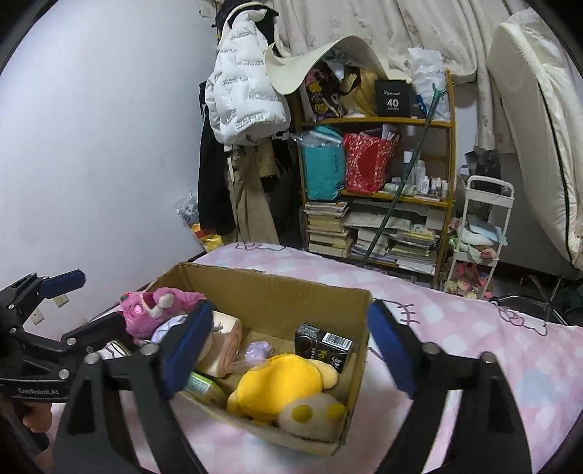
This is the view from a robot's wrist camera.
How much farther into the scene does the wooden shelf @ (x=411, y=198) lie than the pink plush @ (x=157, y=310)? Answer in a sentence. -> The wooden shelf @ (x=411, y=198) is more remote from the camera than the pink plush @ (x=157, y=310) by 62.4 cm.
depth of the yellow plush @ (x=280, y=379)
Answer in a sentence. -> By my estimate, the yellow plush @ (x=280, y=379) is 18.6 cm from the camera.
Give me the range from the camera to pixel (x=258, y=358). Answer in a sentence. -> Seen from the camera, pixel (x=258, y=358) lies at a depth of 22.7 cm.
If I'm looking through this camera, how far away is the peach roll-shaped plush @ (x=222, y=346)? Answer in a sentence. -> From where the picture was taken, the peach roll-shaped plush @ (x=222, y=346) is about 22.6 cm away.
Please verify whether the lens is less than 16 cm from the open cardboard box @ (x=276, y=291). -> No.
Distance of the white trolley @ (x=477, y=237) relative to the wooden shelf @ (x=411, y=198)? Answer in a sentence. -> The vector from the wooden shelf @ (x=411, y=198) to the white trolley @ (x=477, y=237) has a length of 32.0 cm.
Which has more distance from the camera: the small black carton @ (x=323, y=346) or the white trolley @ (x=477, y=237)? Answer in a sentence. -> When the white trolley @ (x=477, y=237) and the small black carton @ (x=323, y=346) are compared by camera distance, the farther is the white trolley.
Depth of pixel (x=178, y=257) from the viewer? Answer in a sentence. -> From the lens, pixel (x=178, y=257) is about 121.5 cm away.
